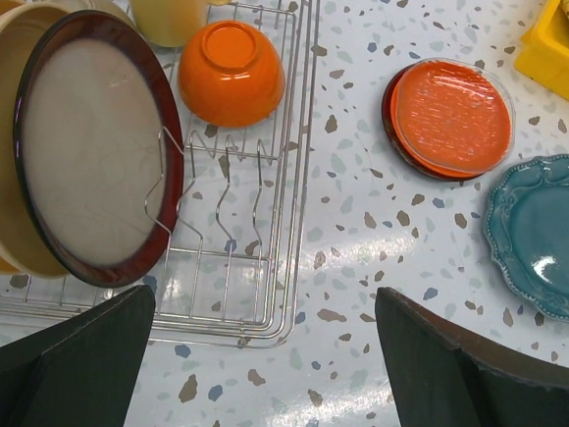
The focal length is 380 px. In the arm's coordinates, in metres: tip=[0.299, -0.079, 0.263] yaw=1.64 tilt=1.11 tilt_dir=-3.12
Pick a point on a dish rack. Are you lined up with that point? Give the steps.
Dish rack: pixel (223, 282)
Going straight down, the gripper lands at: (247, 320)
Offset right in the image ≈ -0.025 m
Offset up in the image ≈ 0.038 m
Image right, in the arm's axes = (cos(yaw), sin(yaw)) = (cos(1.64), sin(1.64)) = (-0.069, 0.998)
Image up, in the arm's axes = (-sin(yaw), cos(yaw)) = (-0.998, -0.069)
Move = offset right × image right + offset up × image up = -0.025 × (-0.069, 0.998) + 0.038 × (-0.998, -0.069) = (-0.036, -0.028) m
New position = tip + move = (0.299, -0.079) + (-0.036, -0.028) = (0.263, -0.107) m
Distance to move = √((-0.036)² + (-0.028)²) = 0.046 m
Lined up (within 0.02 m)? 0.046 ≥ 0.02, so no
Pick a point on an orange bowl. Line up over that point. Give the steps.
Orange bowl: pixel (232, 78)
Going straight down, the gripper lands at: (247, 320)
Offset right in the image ≈ -0.023 m
Offset up in the image ≈ 0.226 m
Image right, in the arm's axes = (cos(yaw), sin(yaw)) = (cos(1.64), sin(1.64)) = (-0.069, 0.998)
Image up, in the arm's axes = (-sin(yaw), cos(yaw)) = (-0.998, -0.069)
Move = offset right × image right + offset up × image up = -0.023 × (-0.069, 0.998) + 0.226 × (-0.998, -0.069) = (-0.224, -0.039) m
New position = tip + move = (0.299, -0.079) + (-0.224, -0.039) = (0.075, -0.118) m
Distance to move = √((-0.224)² + (-0.039)²) = 0.227 m
Lined up before the move (within 0.02 m)? 0.227 ≥ 0.02, so no
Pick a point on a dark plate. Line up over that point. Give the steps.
Dark plate: pixel (94, 105)
Going straight down, the gripper lands at: (247, 320)
Offset right in the image ≈ -0.119 m
Offset up in the image ≈ 0.145 m
Image right, in the arm's axes = (cos(yaw), sin(yaw)) = (cos(1.64), sin(1.64)) = (-0.069, 0.998)
Image up, in the arm's axes = (-sin(yaw), cos(yaw)) = (-0.998, -0.069)
Move = offset right × image right + offset up × image up = -0.119 × (-0.069, 0.998) + 0.145 × (-0.998, -0.069) = (-0.136, -0.129) m
New position = tip + move = (0.299, -0.079) + (-0.136, -0.129) = (0.163, -0.208) m
Distance to move = √((-0.136)² + (-0.129)²) = 0.187 m
Lined up before the move (within 0.02 m)? 0.187 ≥ 0.02, so no
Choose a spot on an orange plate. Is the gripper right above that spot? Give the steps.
Orange plate: pixel (451, 120)
Going straight down, the gripper lands at: (247, 320)
Offset right in the image ≈ 0.236 m
Offset up in the image ≈ 0.232 m
Image right, in the arm's axes = (cos(yaw), sin(yaw)) = (cos(1.64), sin(1.64)) = (-0.069, 0.998)
Image up, in the arm's axes = (-sin(yaw), cos(yaw)) = (-0.998, -0.069)
Move = offset right × image right + offset up × image up = 0.236 × (-0.069, 0.998) + 0.232 × (-0.998, -0.069) = (-0.248, 0.220) m
New position = tip + move = (0.299, -0.079) + (-0.248, 0.220) = (0.051, 0.141) m
Distance to move = √((-0.248)² + 0.220²) = 0.332 m
Lined up (within 0.02 m)? 0.332 ≥ 0.02, so no
